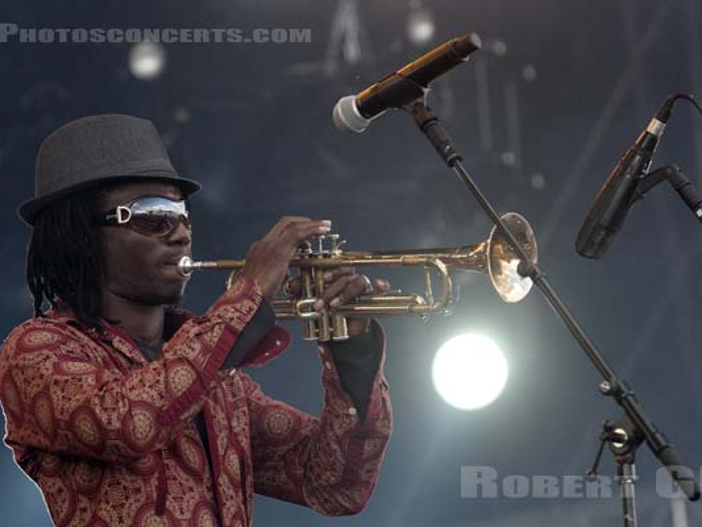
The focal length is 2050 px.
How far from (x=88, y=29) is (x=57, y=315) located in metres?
6.25

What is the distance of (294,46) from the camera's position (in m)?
13.1

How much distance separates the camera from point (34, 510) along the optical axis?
41.8 ft

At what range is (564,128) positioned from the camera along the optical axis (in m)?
14.1

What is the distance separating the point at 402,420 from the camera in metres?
13.9

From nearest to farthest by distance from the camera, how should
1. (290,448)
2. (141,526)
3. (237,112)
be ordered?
(141,526)
(290,448)
(237,112)

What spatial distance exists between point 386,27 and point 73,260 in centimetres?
714

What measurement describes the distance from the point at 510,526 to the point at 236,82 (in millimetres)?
3476

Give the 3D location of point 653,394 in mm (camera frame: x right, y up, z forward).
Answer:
(2096, -907, 14172)

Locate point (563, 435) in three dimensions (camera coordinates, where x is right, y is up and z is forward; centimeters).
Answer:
(147, -119, 1423)

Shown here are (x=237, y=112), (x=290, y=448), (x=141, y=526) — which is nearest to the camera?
(x=141, y=526)

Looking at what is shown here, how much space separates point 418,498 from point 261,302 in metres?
8.61

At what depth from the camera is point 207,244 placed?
13.6 meters

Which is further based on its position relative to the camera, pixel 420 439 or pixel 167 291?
pixel 420 439

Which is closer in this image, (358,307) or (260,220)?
(358,307)

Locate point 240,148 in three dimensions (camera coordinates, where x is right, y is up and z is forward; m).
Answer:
(-0.72, 0.75, 13.43)

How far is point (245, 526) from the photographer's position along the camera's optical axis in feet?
20.0

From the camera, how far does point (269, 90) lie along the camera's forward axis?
13.2 metres

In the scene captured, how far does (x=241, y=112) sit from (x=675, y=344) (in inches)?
134

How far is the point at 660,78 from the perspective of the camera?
13.9 metres

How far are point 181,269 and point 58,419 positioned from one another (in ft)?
3.09

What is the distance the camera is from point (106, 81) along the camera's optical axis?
1247 centimetres

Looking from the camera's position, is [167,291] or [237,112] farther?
[237,112]
